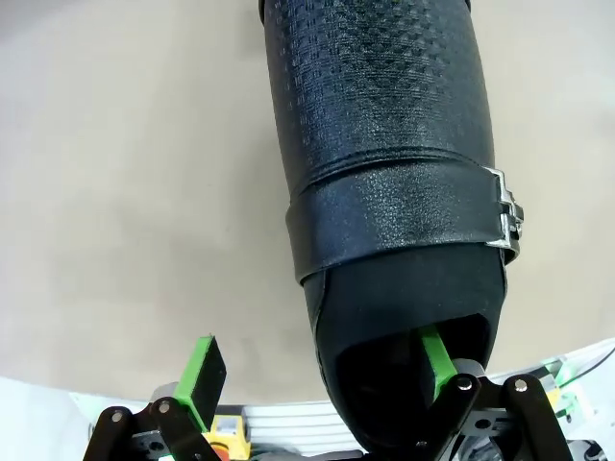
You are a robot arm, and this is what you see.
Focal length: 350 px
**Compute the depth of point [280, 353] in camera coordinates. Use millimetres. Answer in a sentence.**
The camera is 220 millimeters from point [280, 353].

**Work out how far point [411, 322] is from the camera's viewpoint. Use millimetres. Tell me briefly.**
Around 91 millimeters.

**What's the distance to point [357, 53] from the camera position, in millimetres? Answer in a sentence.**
I'd say 87 millimeters.

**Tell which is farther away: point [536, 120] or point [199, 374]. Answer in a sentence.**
That's point [536, 120].

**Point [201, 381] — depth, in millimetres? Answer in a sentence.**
That's 115 millimeters.

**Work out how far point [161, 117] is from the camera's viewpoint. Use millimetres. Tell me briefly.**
About 150 millimeters.

